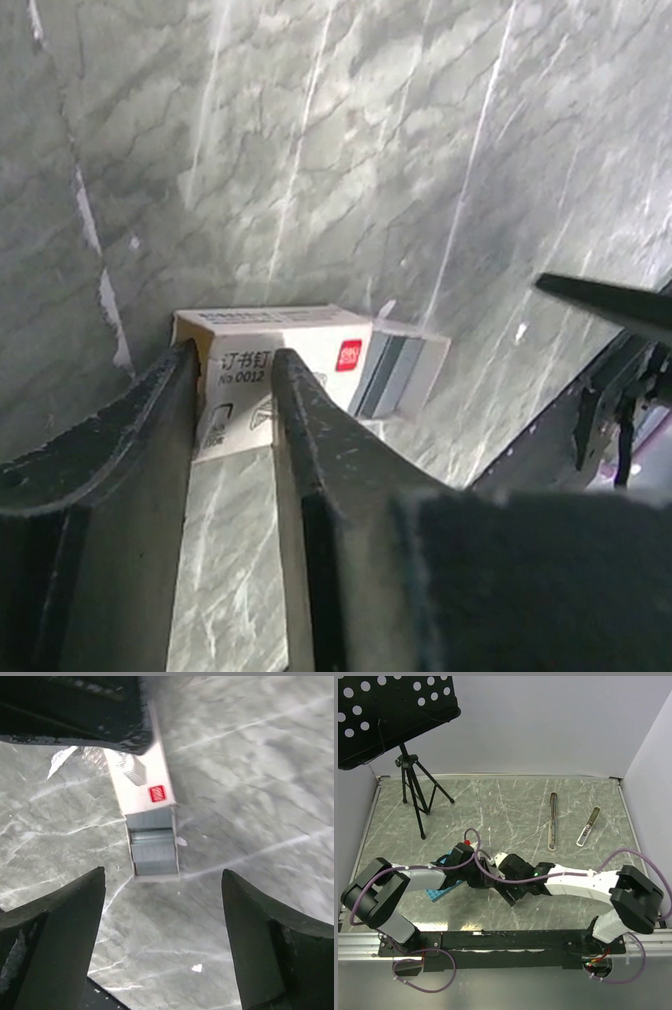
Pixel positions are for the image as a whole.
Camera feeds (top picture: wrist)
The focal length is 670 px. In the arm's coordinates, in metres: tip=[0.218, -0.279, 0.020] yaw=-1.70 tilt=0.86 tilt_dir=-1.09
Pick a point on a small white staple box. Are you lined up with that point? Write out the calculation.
Small white staple box: at (305, 337)
Going straight down, the gripper lands at: (233, 360)
Offset right in the picture ≈ 0.018 m
Offset up in the picture ≈ 0.001 m
Picture right, in the arm's axes = (cos(yaw), sin(yaw)) = (cos(-1.70), sin(-1.70)) = (-0.129, -0.992)
Picture up, in the arm's axes = (-sin(yaw), cos(yaw)) = (0.992, -0.129)
Move = offset right × picture right + offset up × picture up = 0.018 × (-0.129, -0.992) + 0.001 × (0.992, -0.129) = (-0.001, -0.018) m
Target = tip + move = (0.218, -0.279) + (-0.001, -0.018) = (0.217, -0.297) m
Length of the move = √((-0.001)² + (-0.018)²) = 0.018 m
Lined up (within 0.02 m)? 0.018 < 0.02, so yes
